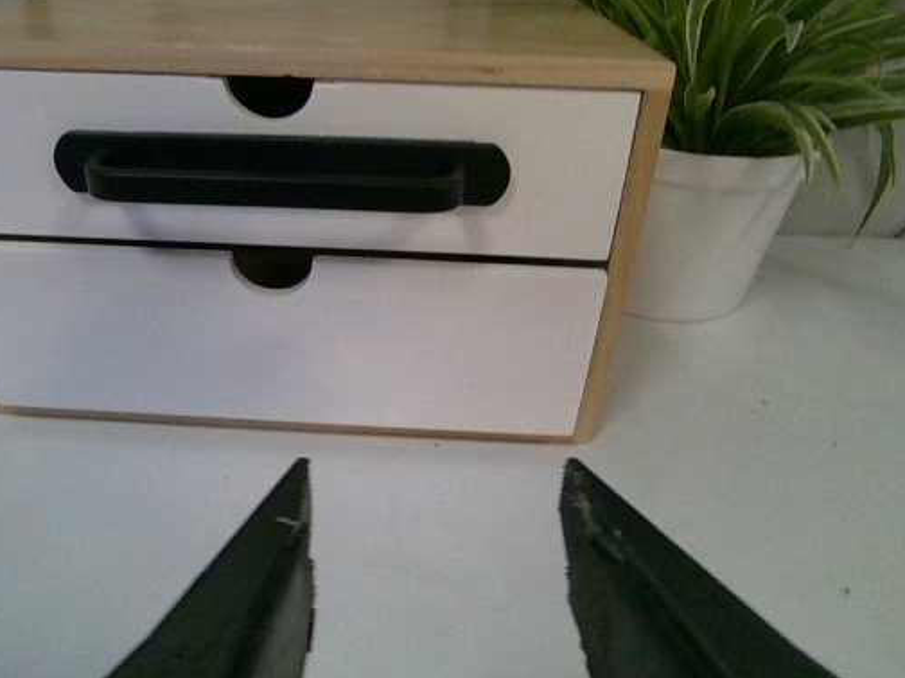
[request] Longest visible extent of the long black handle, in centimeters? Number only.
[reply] 20.3
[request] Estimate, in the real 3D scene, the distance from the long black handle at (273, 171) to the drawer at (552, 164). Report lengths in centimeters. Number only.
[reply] 12.1
